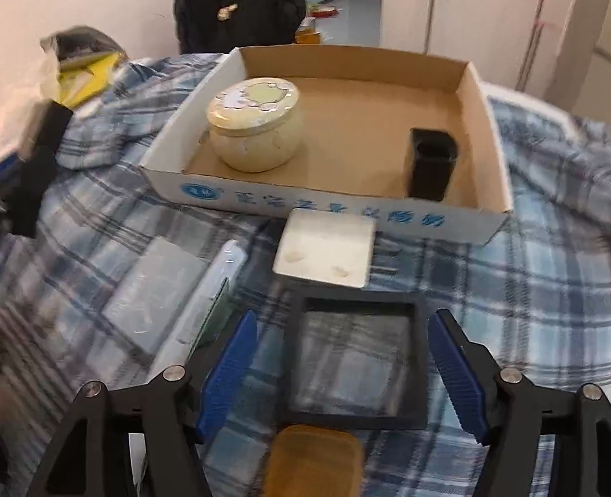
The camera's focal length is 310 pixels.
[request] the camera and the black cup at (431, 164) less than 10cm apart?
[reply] No
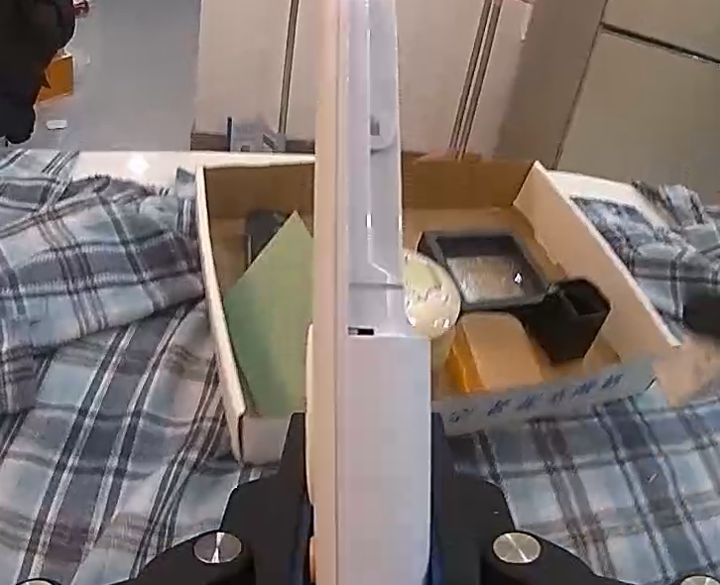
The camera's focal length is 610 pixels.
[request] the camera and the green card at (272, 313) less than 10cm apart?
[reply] No
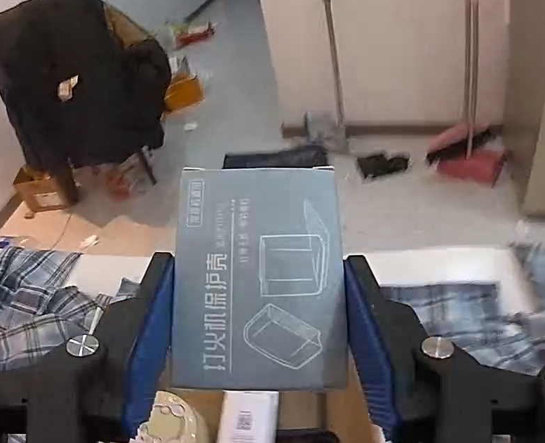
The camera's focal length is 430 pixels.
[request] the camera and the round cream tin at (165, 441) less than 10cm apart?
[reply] No
